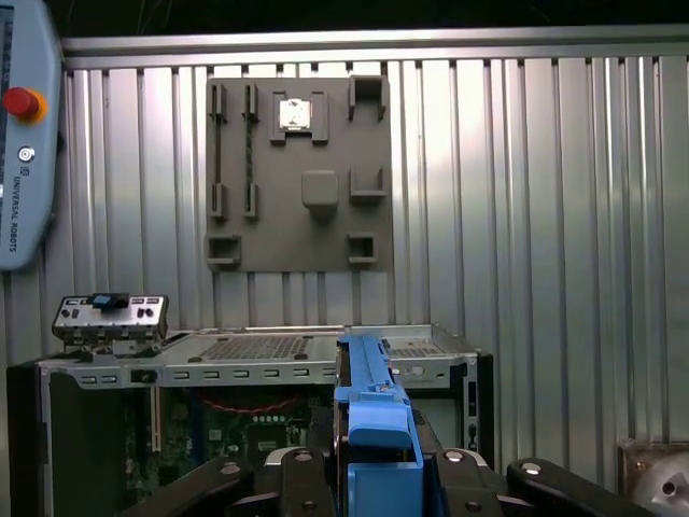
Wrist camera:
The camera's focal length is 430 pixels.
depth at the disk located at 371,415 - 4.9 in
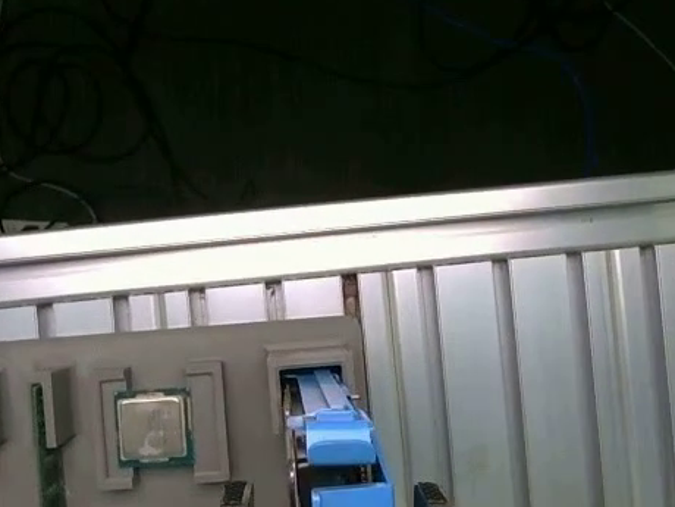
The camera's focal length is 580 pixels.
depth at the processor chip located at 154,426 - 10.7 in
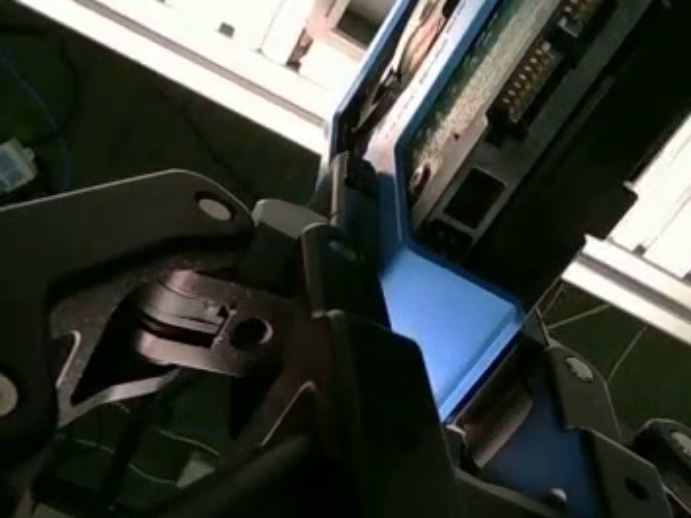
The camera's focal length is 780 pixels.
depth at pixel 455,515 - 3.0 in
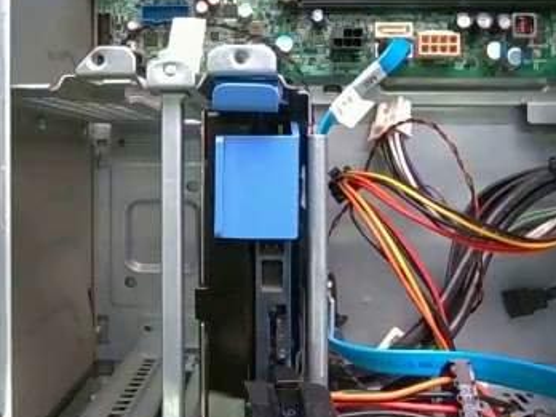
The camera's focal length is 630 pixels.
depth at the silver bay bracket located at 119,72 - 6.1 in
